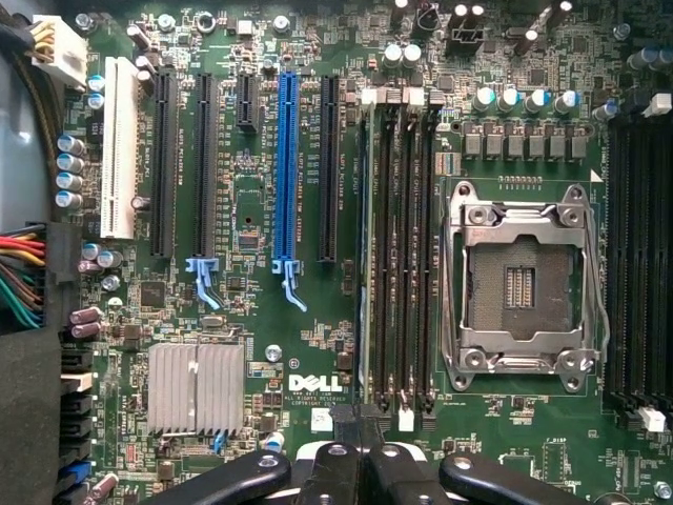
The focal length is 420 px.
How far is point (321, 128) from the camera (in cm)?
19.8
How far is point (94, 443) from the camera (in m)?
0.207
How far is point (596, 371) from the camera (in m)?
0.204
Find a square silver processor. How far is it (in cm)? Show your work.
Pixel: (522, 289)
Edges: (519, 374), (522, 202)
Size in pixels = sqrt((522 - 519)**2 + (374 - 202)**2) = 172 px
Actual size ~ 8.4 cm
Distance = focal length * actual size / size in pixels = 420 * 8.4 / 172 = 20.5 cm
